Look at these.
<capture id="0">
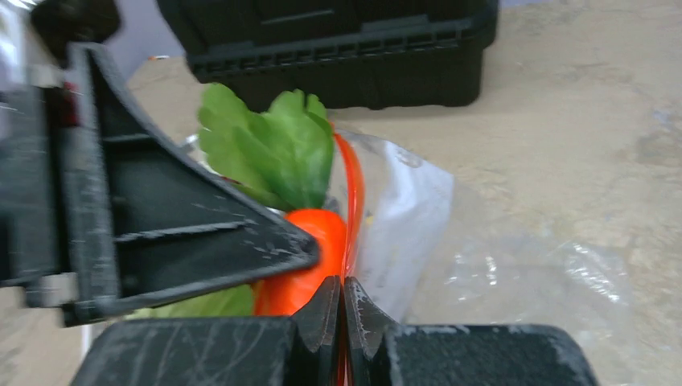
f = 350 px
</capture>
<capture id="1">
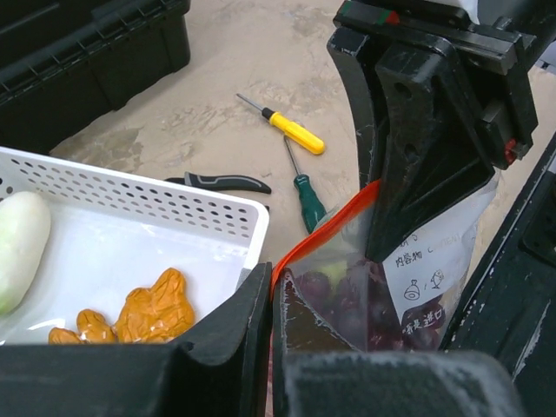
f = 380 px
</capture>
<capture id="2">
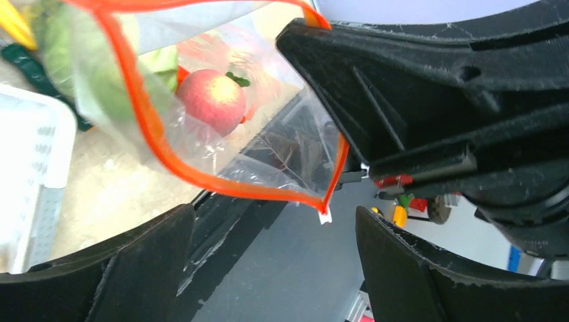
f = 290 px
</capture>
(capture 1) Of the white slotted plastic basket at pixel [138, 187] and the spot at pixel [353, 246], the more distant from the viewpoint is the white slotted plastic basket at pixel [138, 187].
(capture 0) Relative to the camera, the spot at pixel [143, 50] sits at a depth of 84 centimeters.
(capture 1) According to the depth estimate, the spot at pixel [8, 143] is 42 centimeters from the camera.
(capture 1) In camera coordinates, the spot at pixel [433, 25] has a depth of 13 centimeters.
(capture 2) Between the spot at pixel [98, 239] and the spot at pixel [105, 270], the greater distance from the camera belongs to the spot at pixel [98, 239].
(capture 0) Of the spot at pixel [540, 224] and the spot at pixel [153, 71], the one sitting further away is the spot at pixel [153, 71].
